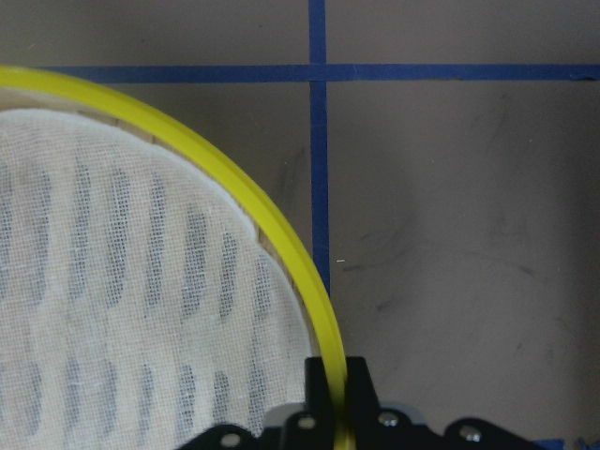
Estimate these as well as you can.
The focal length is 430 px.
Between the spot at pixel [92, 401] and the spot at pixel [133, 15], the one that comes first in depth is the spot at pixel [92, 401].
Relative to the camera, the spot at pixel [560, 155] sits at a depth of 0.273 meters.
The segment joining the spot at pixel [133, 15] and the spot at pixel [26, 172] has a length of 0.136 meters.
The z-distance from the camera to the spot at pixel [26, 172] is 0.161 meters.
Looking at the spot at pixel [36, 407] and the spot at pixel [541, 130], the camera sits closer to the spot at pixel [36, 407].
